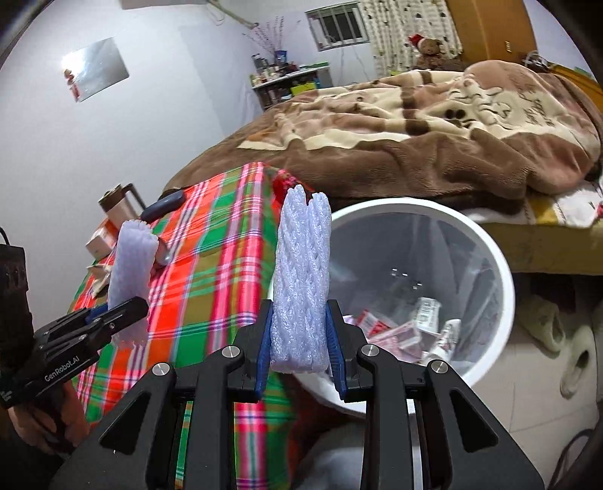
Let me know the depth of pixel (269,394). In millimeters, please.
175 mm
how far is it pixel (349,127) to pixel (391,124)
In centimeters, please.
14.2 cm
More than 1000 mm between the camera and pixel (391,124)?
nope
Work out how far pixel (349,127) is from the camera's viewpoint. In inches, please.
26.5 in
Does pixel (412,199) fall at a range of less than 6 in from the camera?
nope
